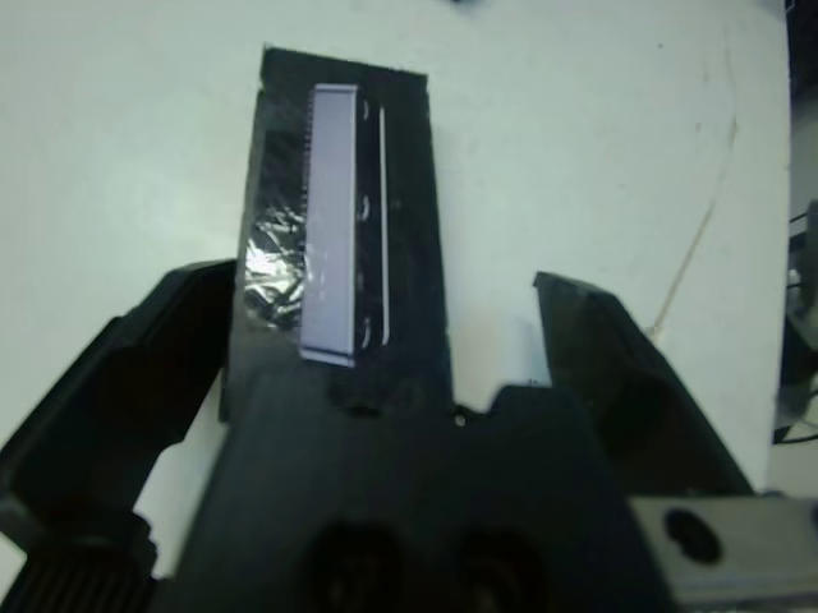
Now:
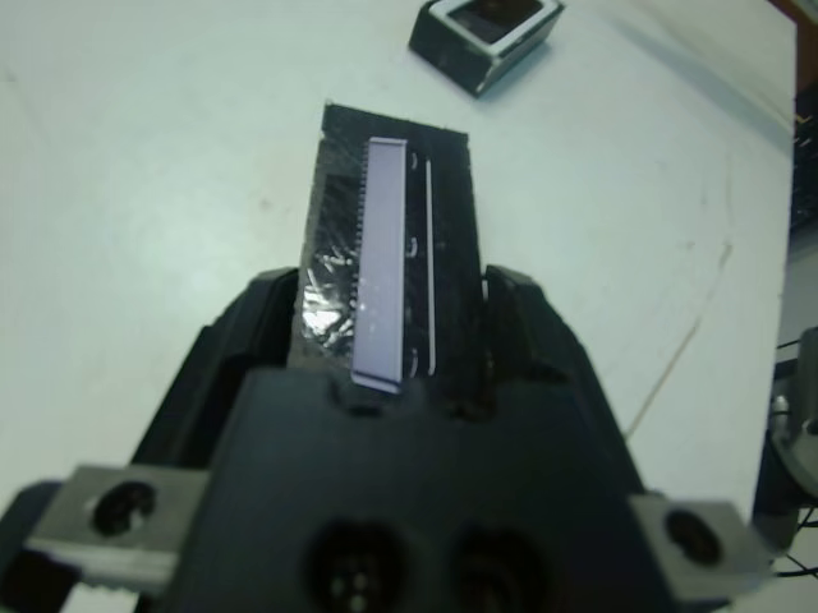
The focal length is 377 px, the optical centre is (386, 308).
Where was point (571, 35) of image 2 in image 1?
out of view
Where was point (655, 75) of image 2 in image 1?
out of view
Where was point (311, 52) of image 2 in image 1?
out of view
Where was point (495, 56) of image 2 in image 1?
out of view
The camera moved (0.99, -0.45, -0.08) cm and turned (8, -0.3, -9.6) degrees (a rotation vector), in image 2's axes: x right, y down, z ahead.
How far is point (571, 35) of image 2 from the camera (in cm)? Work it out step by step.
Same point in image 1: out of view, so can't triangulate
Estimated depth ≈ 26.2 cm
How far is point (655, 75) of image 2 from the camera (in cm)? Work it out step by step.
Same point in image 1: out of view, so can't triangulate
Estimated depth ≈ 27.0 cm
